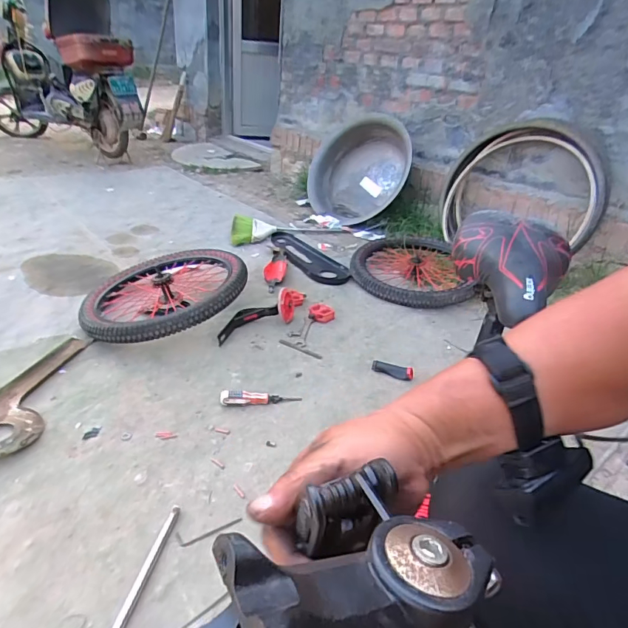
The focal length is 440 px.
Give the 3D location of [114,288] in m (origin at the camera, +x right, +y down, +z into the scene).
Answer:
(-0.636, -0.081, 1.407)

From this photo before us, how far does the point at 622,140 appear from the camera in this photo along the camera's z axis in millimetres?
1383

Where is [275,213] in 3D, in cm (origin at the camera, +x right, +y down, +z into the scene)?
(-20.5, -53.8, 237.8)

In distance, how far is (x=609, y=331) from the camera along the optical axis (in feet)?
0.954

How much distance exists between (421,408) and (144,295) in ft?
3.998

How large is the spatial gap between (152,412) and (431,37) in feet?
5.249

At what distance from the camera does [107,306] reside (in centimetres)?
134.7

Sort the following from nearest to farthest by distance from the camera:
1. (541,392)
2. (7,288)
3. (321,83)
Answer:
(541,392), (7,288), (321,83)

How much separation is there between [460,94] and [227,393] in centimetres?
147.1

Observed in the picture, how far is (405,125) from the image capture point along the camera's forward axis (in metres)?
2.051

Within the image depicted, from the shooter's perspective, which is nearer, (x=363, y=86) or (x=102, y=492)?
(x=102, y=492)

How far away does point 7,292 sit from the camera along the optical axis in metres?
1.402

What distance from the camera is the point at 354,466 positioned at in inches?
10.25

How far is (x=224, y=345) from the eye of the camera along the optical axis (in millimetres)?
1250

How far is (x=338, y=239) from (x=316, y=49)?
4.195 feet

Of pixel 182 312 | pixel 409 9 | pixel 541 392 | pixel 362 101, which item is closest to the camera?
pixel 541 392

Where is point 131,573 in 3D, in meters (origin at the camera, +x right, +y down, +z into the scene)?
(-0.288, 0.409, 0.696)

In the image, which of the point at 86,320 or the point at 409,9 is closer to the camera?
the point at 86,320

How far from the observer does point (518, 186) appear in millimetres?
1722

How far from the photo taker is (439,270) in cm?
161.2

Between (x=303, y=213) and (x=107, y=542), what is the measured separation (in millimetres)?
1870

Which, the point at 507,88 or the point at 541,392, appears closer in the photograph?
the point at 541,392

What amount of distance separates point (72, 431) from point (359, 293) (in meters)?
0.994
